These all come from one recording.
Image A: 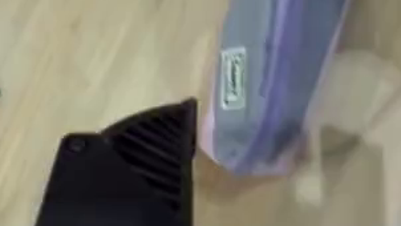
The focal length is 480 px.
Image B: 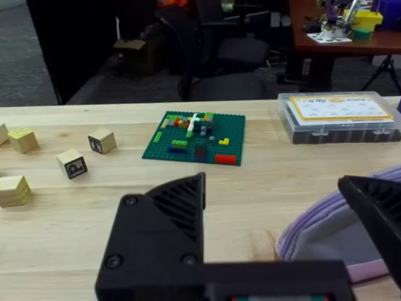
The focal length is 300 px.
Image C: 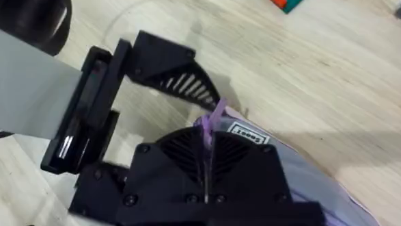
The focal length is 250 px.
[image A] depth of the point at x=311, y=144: 36.9 centimeters.
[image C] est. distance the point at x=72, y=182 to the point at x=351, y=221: 36.2 centimeters.
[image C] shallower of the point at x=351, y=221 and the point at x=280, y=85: The point at x=351, y=221.
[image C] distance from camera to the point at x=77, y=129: 19.5 centimeters.
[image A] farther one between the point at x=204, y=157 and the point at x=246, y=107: The point at x=204, y=157.
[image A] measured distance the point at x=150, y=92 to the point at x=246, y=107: 10.1 centimeters.
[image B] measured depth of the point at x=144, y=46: 302.4 centimeters.
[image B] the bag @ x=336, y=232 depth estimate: 28.3 centimeters.
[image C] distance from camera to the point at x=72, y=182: 37.7 centimeters.
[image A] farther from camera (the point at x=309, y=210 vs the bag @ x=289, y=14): The point at x=309, y=210.
